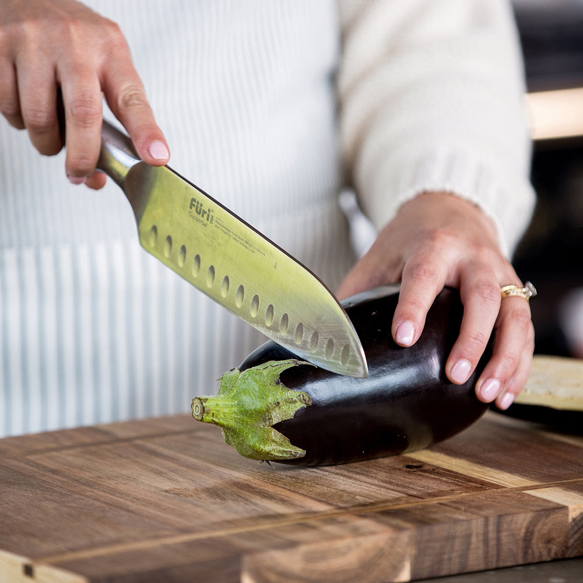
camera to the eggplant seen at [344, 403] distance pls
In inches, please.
26.6
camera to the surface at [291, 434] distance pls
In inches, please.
26.3
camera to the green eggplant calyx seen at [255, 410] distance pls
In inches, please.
26.2
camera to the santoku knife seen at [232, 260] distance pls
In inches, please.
27.0
